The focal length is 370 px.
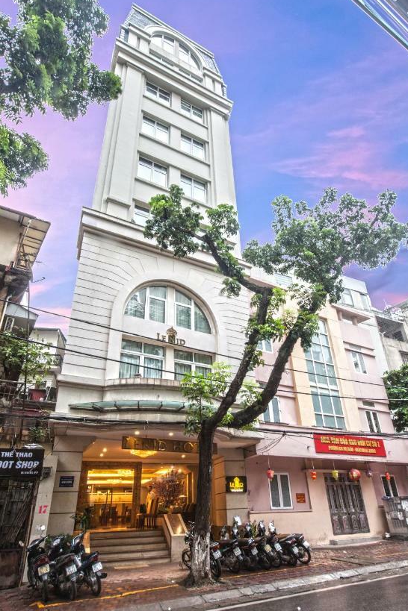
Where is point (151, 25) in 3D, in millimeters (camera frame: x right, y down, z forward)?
(-3480, -18568, 24134)

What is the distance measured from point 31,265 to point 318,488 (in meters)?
14.7

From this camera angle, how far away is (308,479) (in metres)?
15.4

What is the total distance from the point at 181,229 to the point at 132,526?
12343 mm

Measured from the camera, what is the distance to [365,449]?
1569 centimetres

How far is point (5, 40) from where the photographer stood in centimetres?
790

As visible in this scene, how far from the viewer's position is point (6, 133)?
760cm

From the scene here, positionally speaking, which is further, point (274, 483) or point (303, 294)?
point (274, 483)

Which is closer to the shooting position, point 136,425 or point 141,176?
point 136,425

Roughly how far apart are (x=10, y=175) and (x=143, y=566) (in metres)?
11.1

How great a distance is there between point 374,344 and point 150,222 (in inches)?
698

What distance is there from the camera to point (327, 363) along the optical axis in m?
18.6

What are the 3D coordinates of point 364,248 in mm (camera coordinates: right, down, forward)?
(5061, -1820, 11427)

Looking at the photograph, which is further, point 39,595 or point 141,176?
point 141,176

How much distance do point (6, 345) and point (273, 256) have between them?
9.31 m

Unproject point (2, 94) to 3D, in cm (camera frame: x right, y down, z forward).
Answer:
(-444, -467, 812)

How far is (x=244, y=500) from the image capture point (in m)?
13.1

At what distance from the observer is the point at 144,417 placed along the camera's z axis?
422 inches

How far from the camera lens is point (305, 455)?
14415 millimetres

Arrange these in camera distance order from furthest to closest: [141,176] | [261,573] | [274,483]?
1. [141,176]
2. [274,483]
3. [261,573]

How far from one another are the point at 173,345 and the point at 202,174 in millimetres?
10607

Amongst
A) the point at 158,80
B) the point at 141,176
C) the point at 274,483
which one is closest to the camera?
the point at 274,483

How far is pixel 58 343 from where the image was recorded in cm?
2065
